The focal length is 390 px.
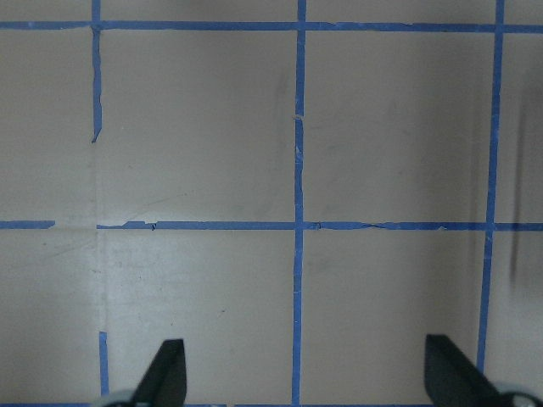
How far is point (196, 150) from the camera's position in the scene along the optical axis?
0.479 metres

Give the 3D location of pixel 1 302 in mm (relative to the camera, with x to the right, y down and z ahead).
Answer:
(-349, 129, 495)

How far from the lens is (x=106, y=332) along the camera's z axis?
49.9 centimetres

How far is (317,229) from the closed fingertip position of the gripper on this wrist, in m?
0.333

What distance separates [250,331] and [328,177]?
0.219 meters

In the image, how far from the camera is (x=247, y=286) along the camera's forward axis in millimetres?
495

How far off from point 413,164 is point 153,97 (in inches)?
12.89

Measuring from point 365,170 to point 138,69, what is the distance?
11.81 inches

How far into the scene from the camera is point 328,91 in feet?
1.556

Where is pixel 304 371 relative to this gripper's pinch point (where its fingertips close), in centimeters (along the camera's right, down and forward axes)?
(2.5, 16.1, 34.6)

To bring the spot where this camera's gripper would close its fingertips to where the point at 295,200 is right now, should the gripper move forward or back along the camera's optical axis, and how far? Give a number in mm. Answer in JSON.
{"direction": "forward", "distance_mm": 326}

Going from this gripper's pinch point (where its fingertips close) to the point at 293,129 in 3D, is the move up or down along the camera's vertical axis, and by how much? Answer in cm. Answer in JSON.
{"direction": "up", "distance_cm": 14.7}

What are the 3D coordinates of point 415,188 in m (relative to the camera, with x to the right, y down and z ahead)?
(0.172, -0.015, 0.486)

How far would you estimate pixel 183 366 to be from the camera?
5.62 inches

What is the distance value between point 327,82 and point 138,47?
9.02 inches

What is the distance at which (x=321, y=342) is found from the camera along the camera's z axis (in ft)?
1.648

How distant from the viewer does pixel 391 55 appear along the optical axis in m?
0.471

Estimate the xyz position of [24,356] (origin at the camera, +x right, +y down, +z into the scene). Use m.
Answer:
(-0.325, 0.201, 0.501)

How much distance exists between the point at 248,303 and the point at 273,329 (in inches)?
1.86

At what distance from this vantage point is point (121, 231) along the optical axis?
1.598ft

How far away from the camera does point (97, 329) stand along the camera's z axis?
49.9cm

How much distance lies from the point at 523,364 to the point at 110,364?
536mm
